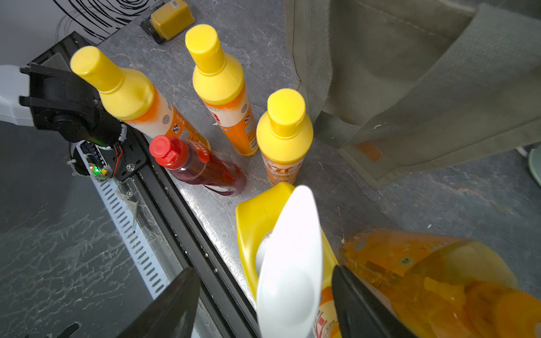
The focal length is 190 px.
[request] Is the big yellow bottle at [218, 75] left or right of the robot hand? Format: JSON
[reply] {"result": "left"}
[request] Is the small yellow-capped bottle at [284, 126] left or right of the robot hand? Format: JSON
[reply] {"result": "right"}
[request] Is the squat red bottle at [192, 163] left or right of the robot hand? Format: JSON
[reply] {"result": "left"}
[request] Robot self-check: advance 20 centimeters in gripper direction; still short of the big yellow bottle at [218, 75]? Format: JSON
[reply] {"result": false}
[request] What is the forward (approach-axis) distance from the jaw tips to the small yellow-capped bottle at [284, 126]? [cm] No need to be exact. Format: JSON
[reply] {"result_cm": 7}
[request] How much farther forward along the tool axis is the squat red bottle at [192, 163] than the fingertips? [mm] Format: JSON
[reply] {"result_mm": 120}
